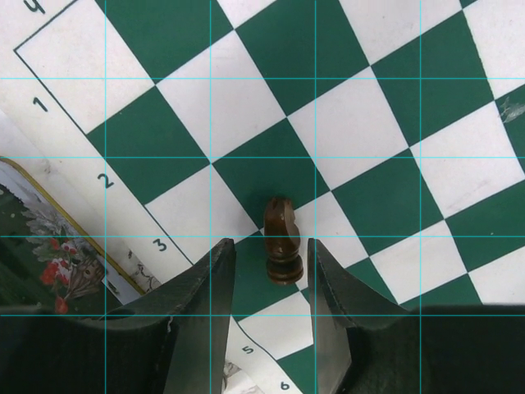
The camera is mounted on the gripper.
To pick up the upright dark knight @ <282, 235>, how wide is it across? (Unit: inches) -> 0.6 inches
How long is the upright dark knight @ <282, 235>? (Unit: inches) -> 1.5 inches
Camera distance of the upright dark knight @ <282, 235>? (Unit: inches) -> 5.6 inches
